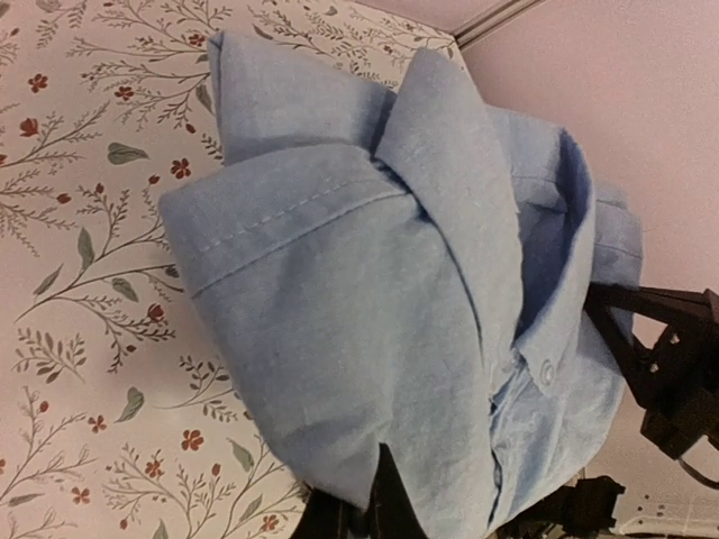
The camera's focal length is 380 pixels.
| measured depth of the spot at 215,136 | 29cm |
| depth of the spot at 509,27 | 55cm |
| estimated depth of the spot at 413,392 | 10cm |
